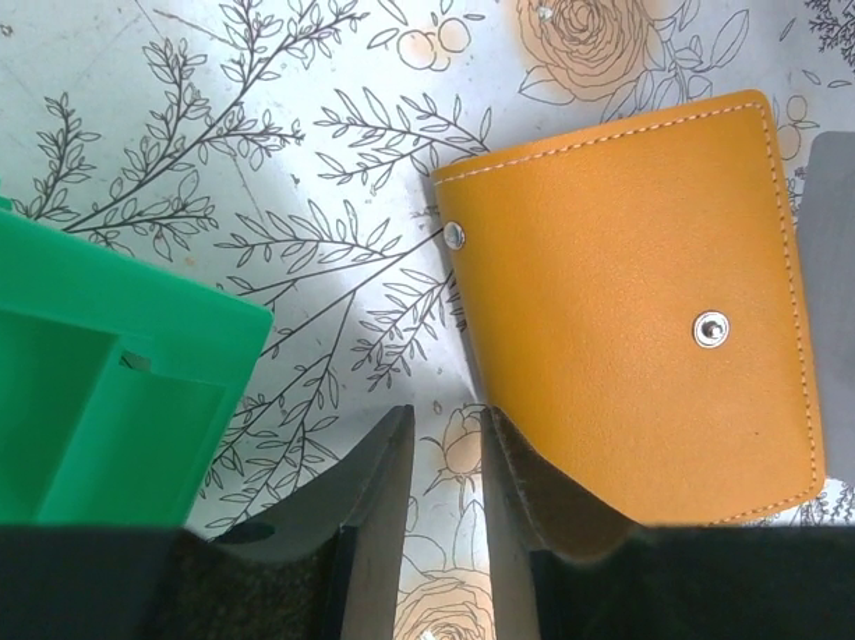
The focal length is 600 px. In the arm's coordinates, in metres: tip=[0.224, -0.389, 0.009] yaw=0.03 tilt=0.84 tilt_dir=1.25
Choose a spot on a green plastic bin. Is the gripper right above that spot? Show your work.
Green plastic bin: pixel (56, 361)
Spot straight below the gripper: (439, 411)
Offset right in the picture ≈ -0.085 m
Offset up in the picture ≈ 0.017 m
Picture right, in the arm's axes = (cos(yaw), sin(yaw)) = (cos(0.03), sin(0.03)) = (1.000, 0.030)
Picture up, in the arm's axes = (-sin(yaw), cos(yaw)) = (-0.030, 1.000)
Move = offset right × picture right + offset up × picture up = -0.085 × (1.000, 0.030) + 0.017 × (-0.030, 1.000) = (-0.086, 0.014) m
Goal = tip + move = (0.224, -0.389) + (-0.086, 0.014) = (0.138, -0.375) m
Length of the move = √((-0.086)² + 0.014²) = 0.087 m
Lined up (within 0.02 m)? 0.087 ≥ 0.02, so no
